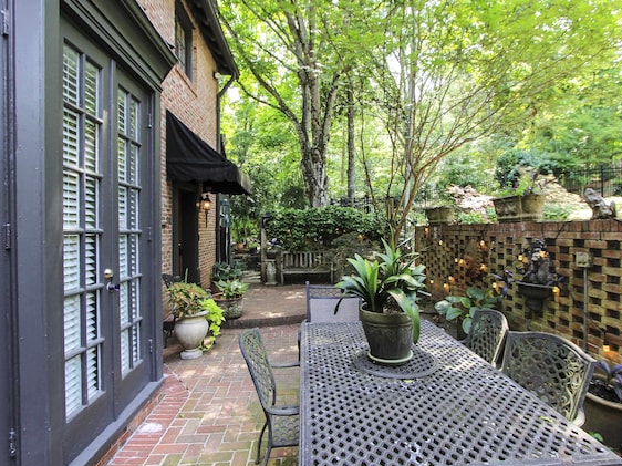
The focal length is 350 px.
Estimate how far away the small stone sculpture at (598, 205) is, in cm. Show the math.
Endpoints: (586, 203), (615, 203)
Actual span: about 25.0 cm
Span in pixels = 615 - 586 = 29 px
Depth = focal length * actual span / span in pixels = 350 * 25.0 / 29 = 301.7 cm
